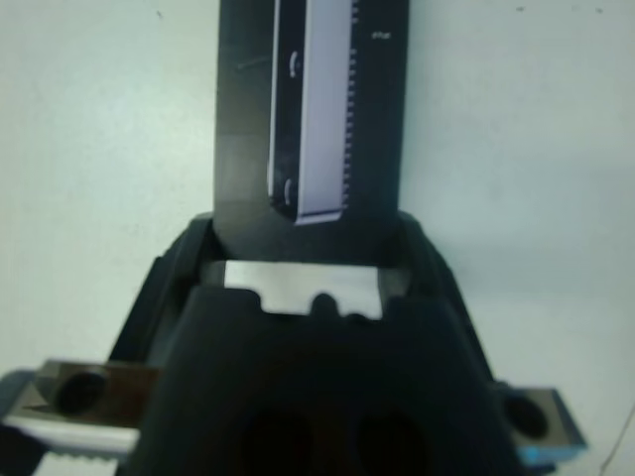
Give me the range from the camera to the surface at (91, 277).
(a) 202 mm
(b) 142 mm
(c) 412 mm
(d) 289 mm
b
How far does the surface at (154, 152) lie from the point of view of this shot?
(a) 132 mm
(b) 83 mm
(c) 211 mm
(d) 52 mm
a
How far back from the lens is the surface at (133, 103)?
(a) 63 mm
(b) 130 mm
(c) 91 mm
b
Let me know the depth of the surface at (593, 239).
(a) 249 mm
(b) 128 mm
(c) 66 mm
b
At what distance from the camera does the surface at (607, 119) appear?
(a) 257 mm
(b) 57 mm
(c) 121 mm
c
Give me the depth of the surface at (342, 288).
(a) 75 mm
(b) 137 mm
b
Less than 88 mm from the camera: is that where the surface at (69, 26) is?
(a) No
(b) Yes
a
